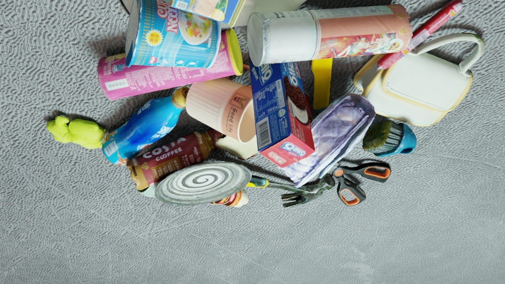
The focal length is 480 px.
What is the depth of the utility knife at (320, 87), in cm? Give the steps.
Edges: (321, 58), (321, 109)
Physical span across the line of sight ≈ 8.3 cm
Span in pixels = 109 − 58 = 51 px
Distance = focal length × physical span ÷ span in pixels = 480 × 8.3 ÷ 51 = 78.1 cm
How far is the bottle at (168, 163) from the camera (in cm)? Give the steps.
Edges: (131, 177), (221, 133)
Physical span across the line of sight ≈ 18.2 cm
Span in pixels = √((221 − 131)² + (177 − 133)²) = 100 px
Distance = focal length × physical span ÷ span in pixels = 480 × 18.2 ÷ 100 = 87.4 cm
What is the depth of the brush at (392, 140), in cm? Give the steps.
Edges: (363, 139), (416, 139)
Physical span across the line of sight ≈ 9.4 cm
Span in pixels = 416 − 363 = 53 px
Distance = focal length × physical span ÷ span in pixels = 480 × 9.4 ÷ 53 = 85.1 cm
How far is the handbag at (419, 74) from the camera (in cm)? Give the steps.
Edges: (353, 83), (484, 45)
Physical span across the line of sight ≈ 21.5 cm
Span in pixels = √((484 − 353)² + (83 − 45)²) = 136 px
Distance = focal length × physical span ÷ span in pixels = 480 × 21.5 ÷ 136 = 75.9 cm
